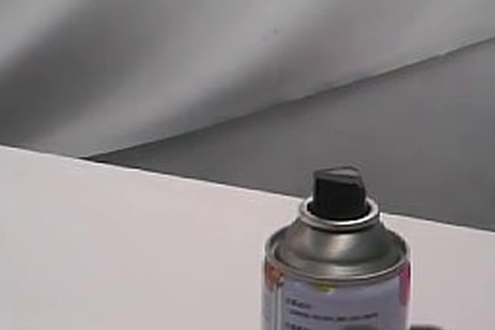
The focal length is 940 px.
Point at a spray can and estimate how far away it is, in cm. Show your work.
Position in the image: (327, 315)
Edge pixels: (261, 303), (407, 306)
Apparent size = sqrt((407 - 261)^2 + (306 - 303)^2) = 146 px
Physical size ≈ 5.6 cm
Depth = focal length * physical size / apparent size = 940 * 5.6 / 146 = 36.1 cm
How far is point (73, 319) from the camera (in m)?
0.573
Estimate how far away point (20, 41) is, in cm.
104.5
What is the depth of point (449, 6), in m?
0.968
